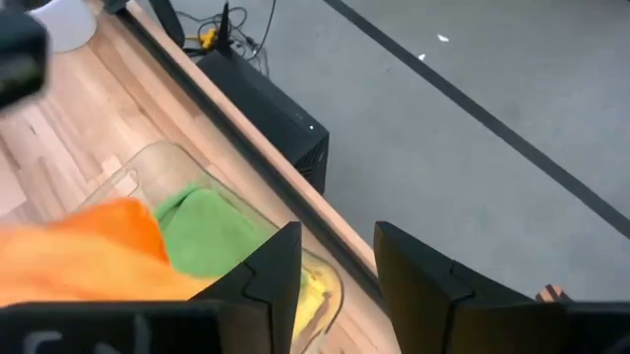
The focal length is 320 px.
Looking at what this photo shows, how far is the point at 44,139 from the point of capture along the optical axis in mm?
460

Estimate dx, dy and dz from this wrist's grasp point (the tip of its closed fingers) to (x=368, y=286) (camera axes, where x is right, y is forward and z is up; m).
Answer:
(0.058, 0.264, -0.108)

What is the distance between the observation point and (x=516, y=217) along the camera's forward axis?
1269 millimetres

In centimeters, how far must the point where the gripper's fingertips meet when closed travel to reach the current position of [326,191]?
120.1

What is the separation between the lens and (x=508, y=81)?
1531 mm

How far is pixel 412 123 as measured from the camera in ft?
4.72

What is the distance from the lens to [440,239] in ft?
4.04

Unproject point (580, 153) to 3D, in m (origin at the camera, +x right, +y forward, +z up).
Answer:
(1.186, 1.385, 0.108)

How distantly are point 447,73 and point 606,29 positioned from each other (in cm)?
91.8

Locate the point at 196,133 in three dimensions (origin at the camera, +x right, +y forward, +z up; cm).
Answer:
(-16.5, 46.1, 6.6)

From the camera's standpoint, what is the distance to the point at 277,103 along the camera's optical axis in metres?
0.90

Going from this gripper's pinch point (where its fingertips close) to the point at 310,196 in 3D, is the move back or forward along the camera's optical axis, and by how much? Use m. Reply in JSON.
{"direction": "forward", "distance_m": 0.307}

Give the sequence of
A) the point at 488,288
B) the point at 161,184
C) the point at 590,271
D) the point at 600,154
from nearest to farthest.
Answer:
the point at 488,288 < the point at 161,184 < the point at 590,271 < the point at 600,154

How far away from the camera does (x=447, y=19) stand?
1677 millimetres

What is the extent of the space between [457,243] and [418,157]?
0.38m

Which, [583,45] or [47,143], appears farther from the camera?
[583,45]

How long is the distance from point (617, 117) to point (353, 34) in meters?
1.29

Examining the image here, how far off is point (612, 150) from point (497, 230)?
0.69 meters

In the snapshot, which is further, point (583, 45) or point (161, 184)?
point (583, 45)

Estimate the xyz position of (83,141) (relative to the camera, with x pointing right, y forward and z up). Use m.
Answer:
(-0.329, 0.458, 0.054)

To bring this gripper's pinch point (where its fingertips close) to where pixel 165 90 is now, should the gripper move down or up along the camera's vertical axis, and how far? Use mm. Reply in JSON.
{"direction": "up", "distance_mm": 154}

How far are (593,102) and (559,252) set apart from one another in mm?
791

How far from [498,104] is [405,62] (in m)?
0.48

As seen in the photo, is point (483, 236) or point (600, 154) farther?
point (600, 154)

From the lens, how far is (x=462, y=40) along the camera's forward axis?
5.323 ft

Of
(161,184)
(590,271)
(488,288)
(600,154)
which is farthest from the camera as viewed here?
(600,154)

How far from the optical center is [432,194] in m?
1.31
